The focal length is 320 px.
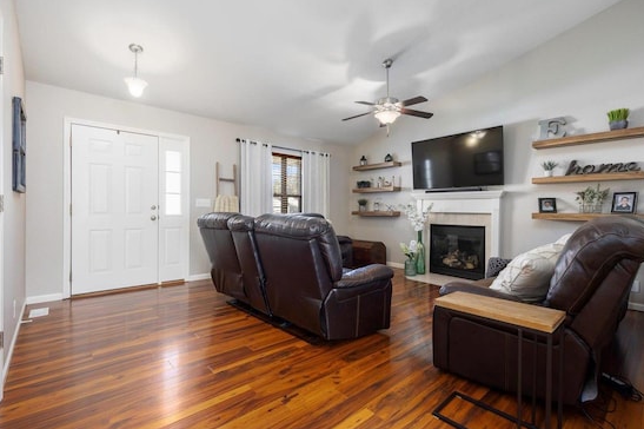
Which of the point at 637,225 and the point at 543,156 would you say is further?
the point at 543,156

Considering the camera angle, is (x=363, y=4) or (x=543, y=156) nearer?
(x=363, y=4)

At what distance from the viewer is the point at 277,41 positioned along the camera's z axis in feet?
11.6

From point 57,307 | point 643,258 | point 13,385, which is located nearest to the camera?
point 643,258

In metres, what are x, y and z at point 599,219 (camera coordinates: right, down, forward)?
(1.43, 0.03, 1.63)

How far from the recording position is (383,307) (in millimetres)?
2816

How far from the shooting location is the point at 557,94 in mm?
4156

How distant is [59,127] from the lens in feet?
13.0

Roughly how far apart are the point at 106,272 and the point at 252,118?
3.04 metres

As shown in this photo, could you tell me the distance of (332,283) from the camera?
8.25ft

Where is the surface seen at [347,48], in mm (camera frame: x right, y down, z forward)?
(310, -1955, 3766)

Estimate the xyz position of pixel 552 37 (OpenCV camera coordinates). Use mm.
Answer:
(3053, -2343, 4143)

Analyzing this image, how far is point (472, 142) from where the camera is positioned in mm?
4776

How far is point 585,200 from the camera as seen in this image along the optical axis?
382cm

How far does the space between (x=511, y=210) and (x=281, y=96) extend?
372 cm

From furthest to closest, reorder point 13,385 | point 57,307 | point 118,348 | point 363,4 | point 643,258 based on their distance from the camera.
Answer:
point 57,307
point 363,4
point 118,348
point 13,385
point 643,258

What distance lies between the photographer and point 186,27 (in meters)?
3.17

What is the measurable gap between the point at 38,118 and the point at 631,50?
6923 millimetres

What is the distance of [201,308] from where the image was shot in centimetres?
363

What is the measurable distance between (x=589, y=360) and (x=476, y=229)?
350cm

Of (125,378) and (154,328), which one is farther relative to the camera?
(154,328)

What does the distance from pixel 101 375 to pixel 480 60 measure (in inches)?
214

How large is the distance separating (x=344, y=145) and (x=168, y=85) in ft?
12.3
